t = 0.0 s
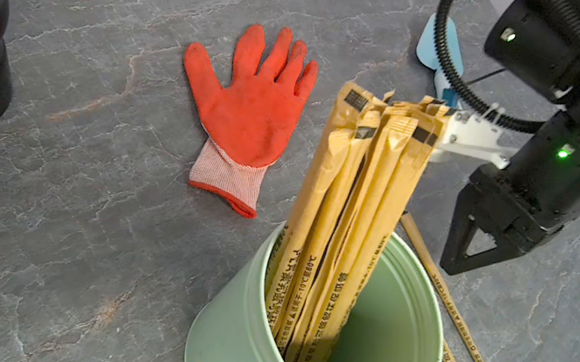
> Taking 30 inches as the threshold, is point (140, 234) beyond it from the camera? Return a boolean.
false
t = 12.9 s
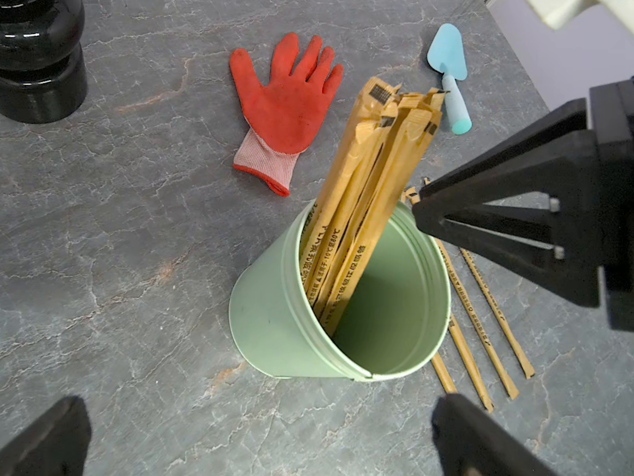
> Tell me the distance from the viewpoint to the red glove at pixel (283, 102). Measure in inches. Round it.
about 17 inches
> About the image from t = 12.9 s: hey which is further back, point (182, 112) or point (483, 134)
point (483, 134)
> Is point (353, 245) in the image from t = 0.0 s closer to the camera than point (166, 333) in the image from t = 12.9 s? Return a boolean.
true
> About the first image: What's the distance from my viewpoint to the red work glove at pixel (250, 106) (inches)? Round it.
about 18 inches
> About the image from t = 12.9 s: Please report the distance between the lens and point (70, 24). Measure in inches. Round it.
about 10 inches
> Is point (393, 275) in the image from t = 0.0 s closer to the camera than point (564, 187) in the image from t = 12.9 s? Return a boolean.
false
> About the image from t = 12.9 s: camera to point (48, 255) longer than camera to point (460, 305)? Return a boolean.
false
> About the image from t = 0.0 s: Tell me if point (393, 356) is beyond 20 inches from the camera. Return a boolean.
false
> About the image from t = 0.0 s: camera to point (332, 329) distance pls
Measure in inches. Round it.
about 10 inches
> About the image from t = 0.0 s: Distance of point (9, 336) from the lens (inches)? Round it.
about 11 inches
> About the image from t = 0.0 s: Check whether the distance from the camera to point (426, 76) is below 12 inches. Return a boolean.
false
